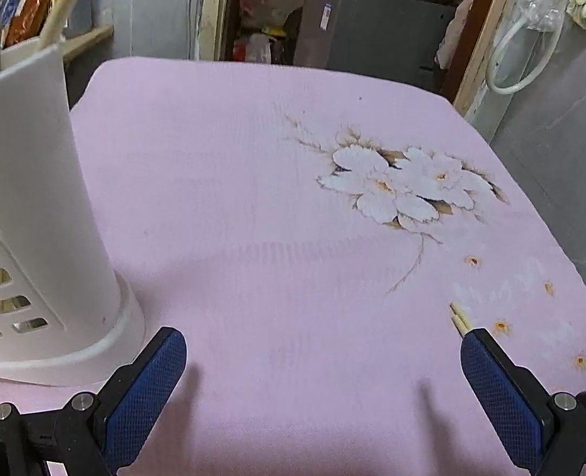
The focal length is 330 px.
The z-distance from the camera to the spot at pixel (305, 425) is 12.4 cm.
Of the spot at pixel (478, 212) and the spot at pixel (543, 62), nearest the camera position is the spot at pixel (478, 212).
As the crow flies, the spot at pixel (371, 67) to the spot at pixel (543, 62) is 61.6 cm.
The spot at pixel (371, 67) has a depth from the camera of 105.3 cm.
